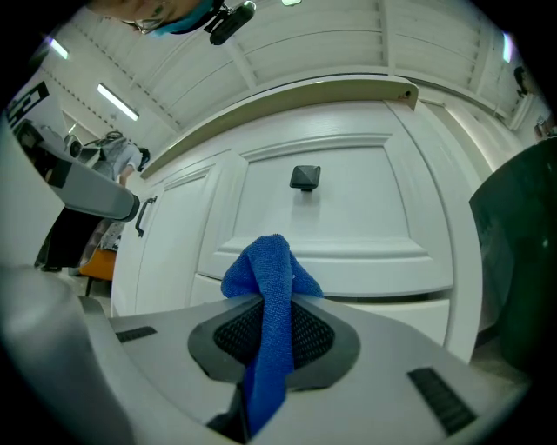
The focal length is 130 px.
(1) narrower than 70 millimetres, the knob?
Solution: Yes
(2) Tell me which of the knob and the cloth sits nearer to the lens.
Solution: The cloth
